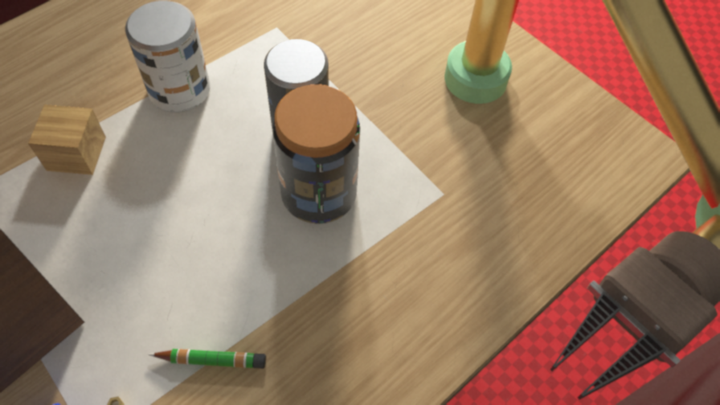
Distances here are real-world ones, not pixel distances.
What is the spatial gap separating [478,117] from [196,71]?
333 millimetres

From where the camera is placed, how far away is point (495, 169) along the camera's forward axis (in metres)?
0.765

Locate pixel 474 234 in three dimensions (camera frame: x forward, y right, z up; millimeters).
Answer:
(721, 123, -34)

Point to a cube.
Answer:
[67, 139]

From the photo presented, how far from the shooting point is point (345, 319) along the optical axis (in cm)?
66.7

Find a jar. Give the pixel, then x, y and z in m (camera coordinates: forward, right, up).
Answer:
(317, 153), at (0.607, -0.039, 0.045)

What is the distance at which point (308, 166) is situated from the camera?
24.44 inches

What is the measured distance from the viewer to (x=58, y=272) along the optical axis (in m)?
0.683

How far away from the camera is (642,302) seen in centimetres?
56.9

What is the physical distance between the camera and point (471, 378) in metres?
0.647

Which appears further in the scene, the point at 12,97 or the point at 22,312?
the point at 12,97

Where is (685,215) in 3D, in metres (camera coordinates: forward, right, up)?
(1.600, 0.777, -0.032)

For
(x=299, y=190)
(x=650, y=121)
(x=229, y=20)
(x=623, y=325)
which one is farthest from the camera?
(x=650, y=121)

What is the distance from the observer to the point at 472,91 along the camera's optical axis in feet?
2.596

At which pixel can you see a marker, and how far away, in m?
(212, 357), 0.629 m

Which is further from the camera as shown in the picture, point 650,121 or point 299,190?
point 650,121

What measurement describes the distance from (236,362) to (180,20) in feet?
1.194

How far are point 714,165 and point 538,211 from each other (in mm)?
185

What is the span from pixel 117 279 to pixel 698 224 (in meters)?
0.584

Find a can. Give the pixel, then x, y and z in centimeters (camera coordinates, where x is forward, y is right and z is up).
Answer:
[169,55], at (70.7, -20.2, 15.6)

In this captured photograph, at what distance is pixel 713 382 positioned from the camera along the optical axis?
0.705 m
